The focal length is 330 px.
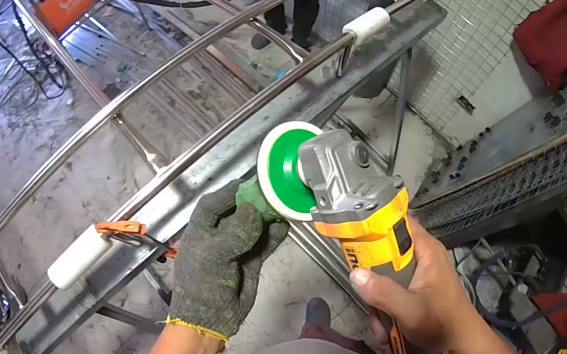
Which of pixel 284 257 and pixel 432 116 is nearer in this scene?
pixel 284 257

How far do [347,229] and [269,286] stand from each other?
1.333m

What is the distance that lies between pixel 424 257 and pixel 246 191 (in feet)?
0.563

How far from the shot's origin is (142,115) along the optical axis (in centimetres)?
177.4

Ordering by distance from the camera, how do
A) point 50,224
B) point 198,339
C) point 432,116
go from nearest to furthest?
point 198,339 < point 50,224 < point 432,116

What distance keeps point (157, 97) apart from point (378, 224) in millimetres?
1916

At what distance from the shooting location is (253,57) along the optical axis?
195.8 cm

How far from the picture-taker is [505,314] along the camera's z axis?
1.238 metres

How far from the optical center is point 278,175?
298 mm

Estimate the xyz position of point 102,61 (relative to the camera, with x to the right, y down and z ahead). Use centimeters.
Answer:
(-124.3, -87.3, 194.9)

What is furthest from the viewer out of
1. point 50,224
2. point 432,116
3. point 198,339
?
point 432,116

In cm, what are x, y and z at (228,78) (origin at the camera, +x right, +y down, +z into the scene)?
(-32.1, -60.9, 191.1)

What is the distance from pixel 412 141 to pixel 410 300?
1854mm

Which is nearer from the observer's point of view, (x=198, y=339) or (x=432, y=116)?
(x=198, y=339)

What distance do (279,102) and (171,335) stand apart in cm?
56.0

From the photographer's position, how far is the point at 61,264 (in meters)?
0.421

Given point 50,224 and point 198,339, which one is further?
point 50,224

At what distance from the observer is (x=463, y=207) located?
1277mm

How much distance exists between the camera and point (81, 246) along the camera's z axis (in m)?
0.436

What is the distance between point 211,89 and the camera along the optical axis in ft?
6.111

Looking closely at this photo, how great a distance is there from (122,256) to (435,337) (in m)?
0.581

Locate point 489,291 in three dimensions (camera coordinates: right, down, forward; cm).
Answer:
(110.4, 54.1, 136.7)

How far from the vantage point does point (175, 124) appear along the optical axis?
175.8 centimetres
